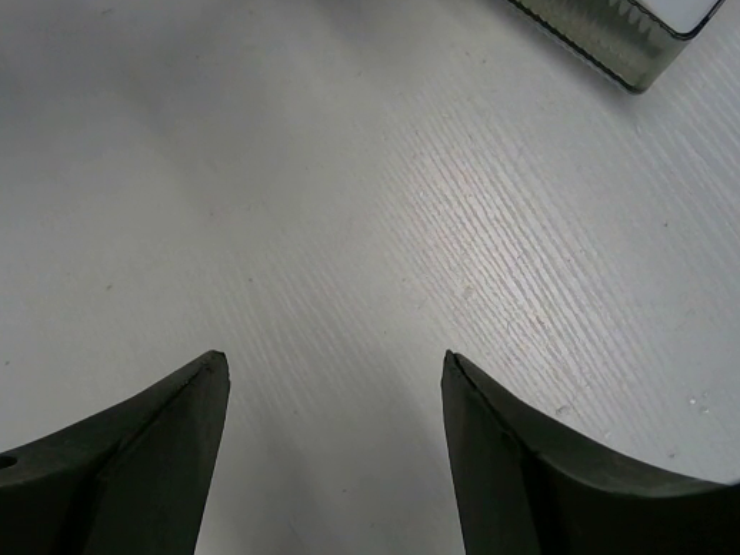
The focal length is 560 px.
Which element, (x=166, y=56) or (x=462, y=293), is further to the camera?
(x=166, y=56)

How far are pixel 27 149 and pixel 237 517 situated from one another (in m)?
0.214

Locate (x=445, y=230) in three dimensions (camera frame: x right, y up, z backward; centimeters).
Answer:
(3.4, 2.1, -25.4)

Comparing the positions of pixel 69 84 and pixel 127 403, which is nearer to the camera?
pixel 127 403

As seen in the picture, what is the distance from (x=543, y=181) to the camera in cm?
25.2

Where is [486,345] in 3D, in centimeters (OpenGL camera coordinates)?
(5.1, -3.0, -24.5)

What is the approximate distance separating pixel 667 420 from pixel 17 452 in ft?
0.774

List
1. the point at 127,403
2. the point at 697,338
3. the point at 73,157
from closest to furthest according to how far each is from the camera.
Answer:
the point at 127,403 < the point at 697,338 < the point at 73,157

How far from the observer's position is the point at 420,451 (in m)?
0.242

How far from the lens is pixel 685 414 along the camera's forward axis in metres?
0.232

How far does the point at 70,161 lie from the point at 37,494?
263mm

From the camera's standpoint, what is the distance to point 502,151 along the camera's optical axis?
0.256 m

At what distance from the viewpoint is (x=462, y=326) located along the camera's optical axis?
0.247 metres

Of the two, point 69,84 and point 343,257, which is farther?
point 69,84

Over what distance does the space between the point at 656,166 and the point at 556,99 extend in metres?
0.053

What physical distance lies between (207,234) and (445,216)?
0.368 ft

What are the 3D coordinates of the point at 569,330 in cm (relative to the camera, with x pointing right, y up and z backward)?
(8.6, -2.3, -24.2)

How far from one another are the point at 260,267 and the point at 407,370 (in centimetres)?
8.3

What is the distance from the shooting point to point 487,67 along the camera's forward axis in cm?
26.2

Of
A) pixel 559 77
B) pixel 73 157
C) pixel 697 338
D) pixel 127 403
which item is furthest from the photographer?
pixel 73 157

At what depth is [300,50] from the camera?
0.275 metres

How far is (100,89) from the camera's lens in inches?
11.22

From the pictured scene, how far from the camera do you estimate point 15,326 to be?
273 mm
